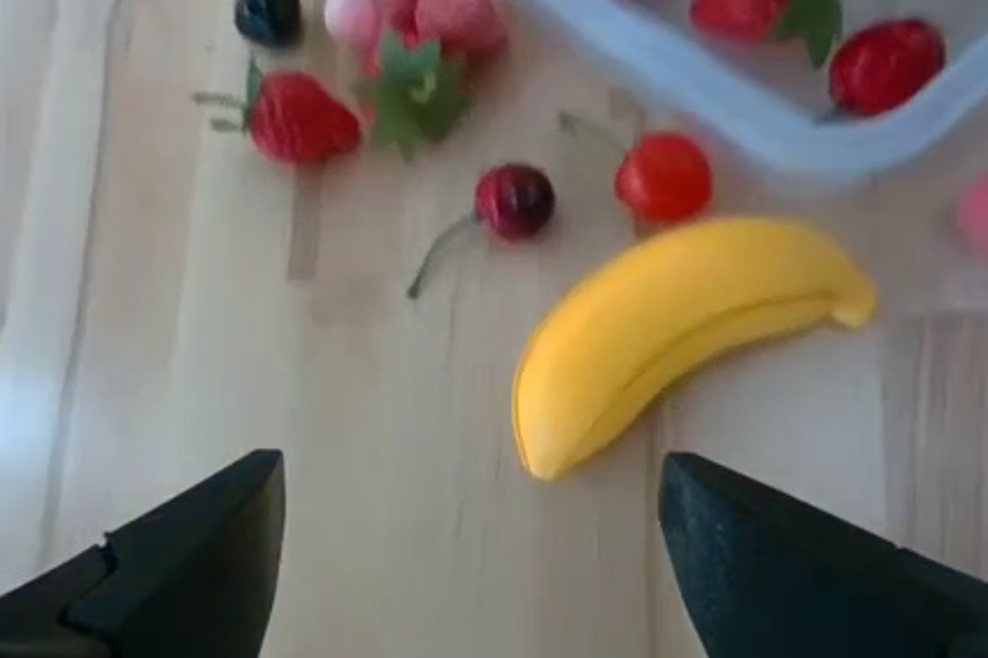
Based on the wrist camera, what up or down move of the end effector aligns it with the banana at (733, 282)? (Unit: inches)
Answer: up: 0.4 in
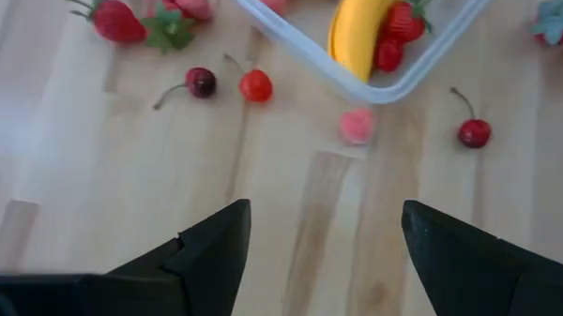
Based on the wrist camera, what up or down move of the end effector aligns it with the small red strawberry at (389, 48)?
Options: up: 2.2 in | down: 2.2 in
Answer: up: 2.2 in
